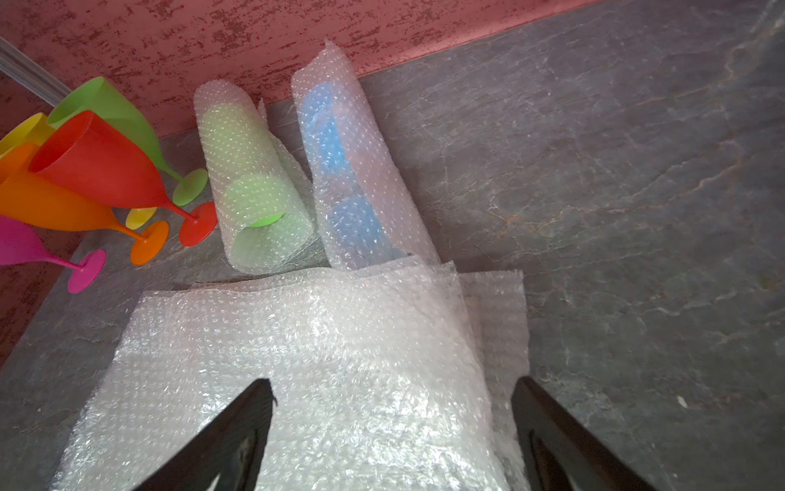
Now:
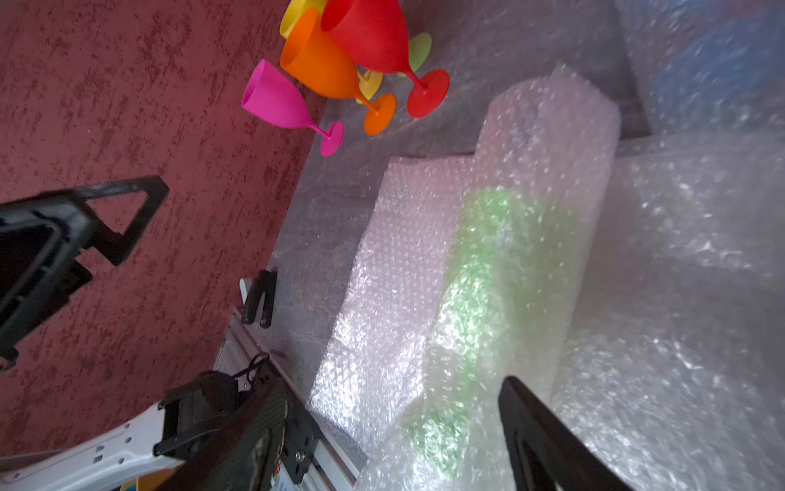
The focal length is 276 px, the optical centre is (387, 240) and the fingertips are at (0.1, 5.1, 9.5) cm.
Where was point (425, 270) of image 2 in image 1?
[169, 421]
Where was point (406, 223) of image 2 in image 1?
[157, 365]
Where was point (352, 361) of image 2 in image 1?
out of view
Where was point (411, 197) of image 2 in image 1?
[164, 334]
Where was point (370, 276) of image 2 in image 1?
[94, 452]
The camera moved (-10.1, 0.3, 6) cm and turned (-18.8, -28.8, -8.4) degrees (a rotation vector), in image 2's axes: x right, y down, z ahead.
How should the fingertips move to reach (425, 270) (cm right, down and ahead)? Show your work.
In image 1: (169, 421)
Lens distortion: small
Without the rotation = (169, 421) rotated by (18.8, 28.8, 8.4) degrees = (342, 274)
Shift in x = 342 - 425 = -83 px
Pixels from centre = 342 - 387 = -45 px
Depth = (focal length * move right - pixels from centre * move ahead) / shift = (276 * (-10.1) - (-45) * 6) / (-83) = (-2787.6 - (-270)) / (-83) = -2517.6 / (-83) = 30.3 cm
Right of the camera: about 4.2 cm
Down from the camera: about 3.1 cm
From the fingertips = (right, down, depth) - fingertips = (4.2, 3.1, 30.3) - (0.1, 5.1, 9.5) = (4.1, -2.0, 20.8) cm
Between the fingers? no
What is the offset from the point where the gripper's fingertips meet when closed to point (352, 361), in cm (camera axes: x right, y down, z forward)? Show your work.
In image 1: out of view, so can't triangulate
Estimated depth: about 32.0 cm
Right of the camera: about -4.1 cm
Down from the camera: about 13.0 cm
From the fingertips = (right, down, depth) - fingertips = (-4.1, 13.0, 32.0) - (0.1, 5.1, 9.5) = (-4.2, 7.9, 22.5) cm
Between the fingers? no
